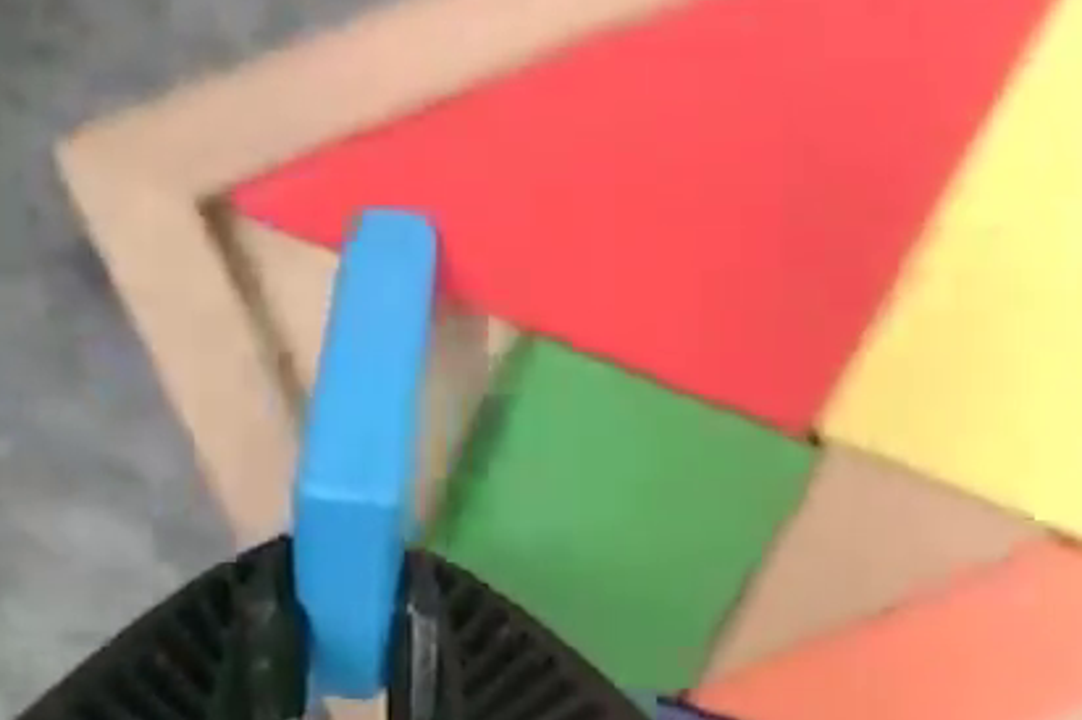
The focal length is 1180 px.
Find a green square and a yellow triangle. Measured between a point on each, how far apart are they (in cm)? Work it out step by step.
Green square: at (615, 513), depth ≈ 13.5 cm
Yellow triangle: at (1062, 266), depth ≈ 13.3 cm
Gap in the image plane ≈ 5.7 cm
Depth gap = 13.5 - 13.3 = 0.2 cm
Distance = √(gap in the image plane² + depth gap²) = √(5.7² + 0.2²) = 5.7 cm
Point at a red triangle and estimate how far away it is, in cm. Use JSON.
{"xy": [694, 211], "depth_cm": 12.6}
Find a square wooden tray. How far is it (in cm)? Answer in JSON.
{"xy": [355, 56], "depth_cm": 11.8}
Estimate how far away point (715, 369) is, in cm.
13.1
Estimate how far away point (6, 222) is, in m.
0.123
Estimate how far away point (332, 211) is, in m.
0.122
